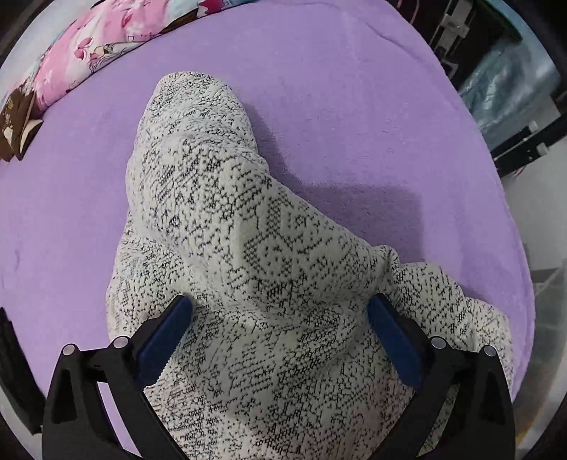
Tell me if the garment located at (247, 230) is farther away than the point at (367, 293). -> No
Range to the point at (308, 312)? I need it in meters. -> It's 0.100 meters away.
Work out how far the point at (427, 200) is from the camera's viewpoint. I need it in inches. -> Estimated at 5.6 inches.
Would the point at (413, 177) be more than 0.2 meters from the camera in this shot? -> No
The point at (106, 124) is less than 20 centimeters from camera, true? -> No
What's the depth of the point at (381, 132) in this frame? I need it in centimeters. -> That's 16.4 centimeters.
